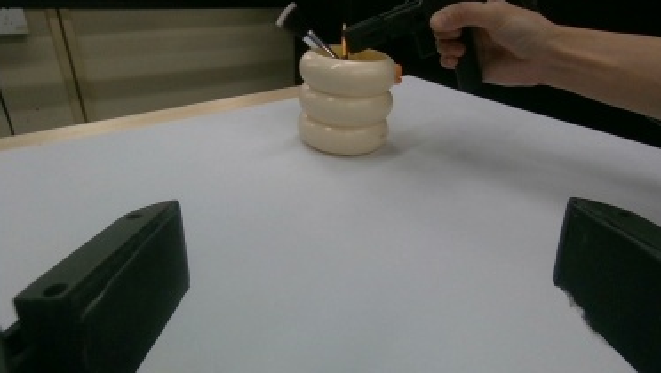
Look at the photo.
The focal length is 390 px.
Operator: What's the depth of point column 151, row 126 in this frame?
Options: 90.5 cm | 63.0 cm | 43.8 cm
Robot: 43.8 cm
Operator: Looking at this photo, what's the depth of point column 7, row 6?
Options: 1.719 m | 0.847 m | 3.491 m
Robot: 0.847 m
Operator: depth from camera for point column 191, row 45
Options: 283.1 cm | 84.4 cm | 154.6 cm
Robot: 154.6 cm
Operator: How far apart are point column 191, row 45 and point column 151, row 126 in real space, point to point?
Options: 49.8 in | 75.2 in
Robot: 49.8 in
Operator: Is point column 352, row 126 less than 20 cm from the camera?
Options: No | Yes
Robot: No
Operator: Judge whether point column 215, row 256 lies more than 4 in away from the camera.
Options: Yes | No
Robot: Yes
